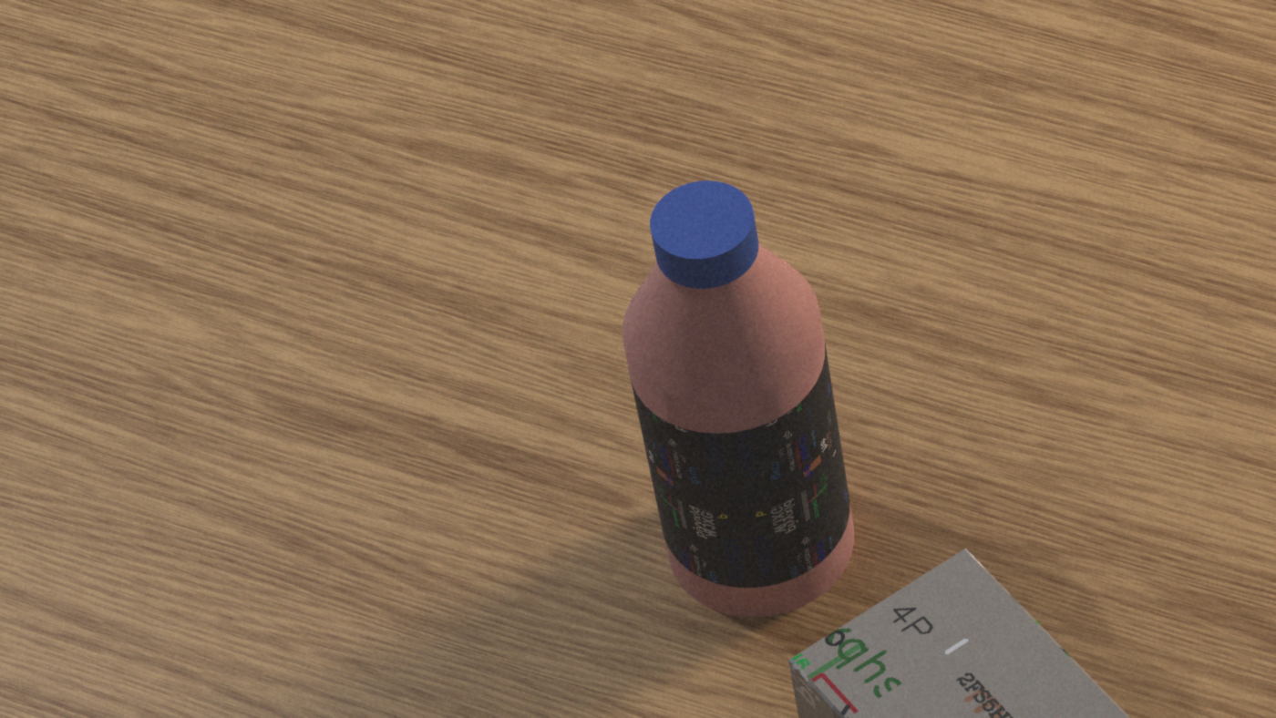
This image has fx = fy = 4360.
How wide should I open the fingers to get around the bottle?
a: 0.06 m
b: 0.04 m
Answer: a
